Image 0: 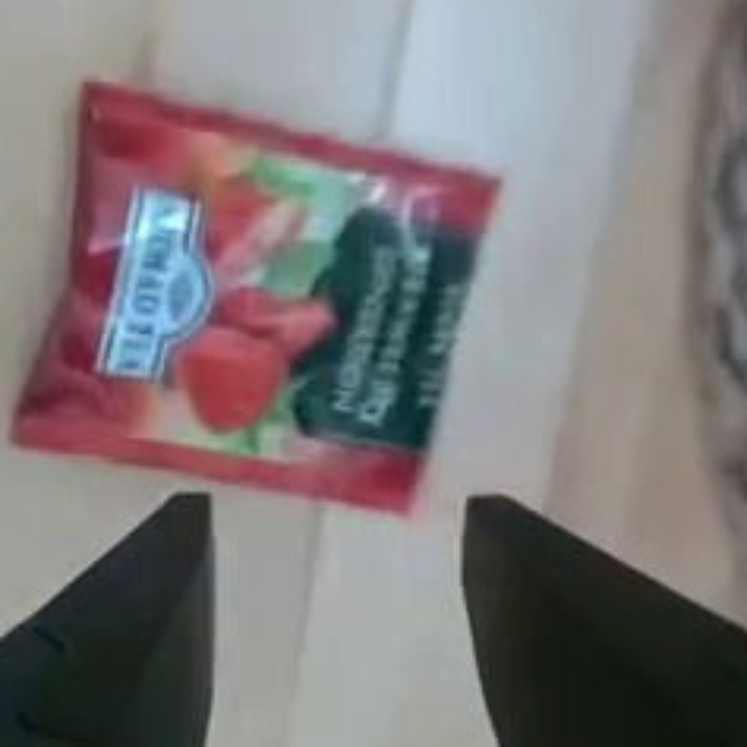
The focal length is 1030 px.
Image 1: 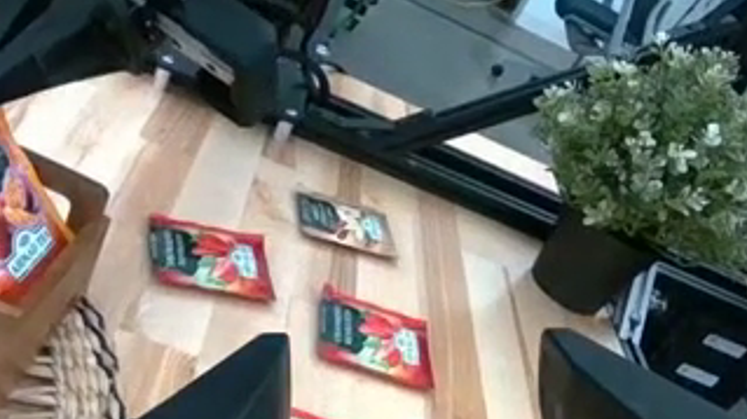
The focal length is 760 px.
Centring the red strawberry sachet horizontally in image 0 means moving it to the right.
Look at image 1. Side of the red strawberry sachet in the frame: left.
